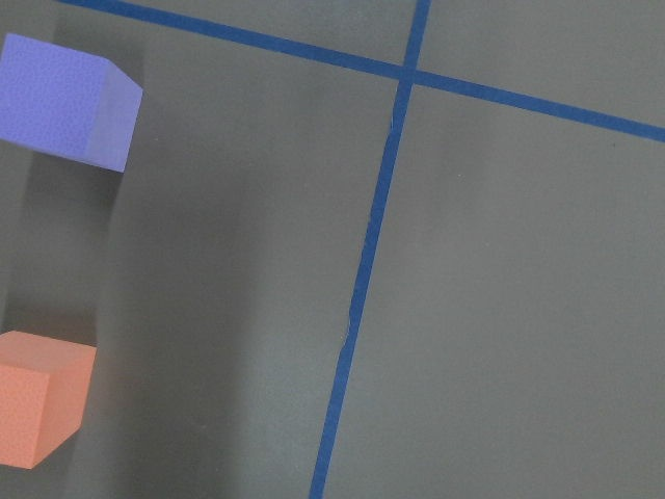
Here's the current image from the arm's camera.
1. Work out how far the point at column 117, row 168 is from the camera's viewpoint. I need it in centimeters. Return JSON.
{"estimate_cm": 33.1}
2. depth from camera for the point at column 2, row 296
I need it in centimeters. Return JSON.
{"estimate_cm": 34.2}
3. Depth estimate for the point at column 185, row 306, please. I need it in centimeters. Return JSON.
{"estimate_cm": 34.9}
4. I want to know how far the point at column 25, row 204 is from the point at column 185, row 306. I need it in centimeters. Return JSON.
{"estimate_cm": 13.4}
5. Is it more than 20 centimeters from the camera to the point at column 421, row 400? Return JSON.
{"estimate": true}
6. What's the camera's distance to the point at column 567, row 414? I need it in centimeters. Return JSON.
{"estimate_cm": 36.6}
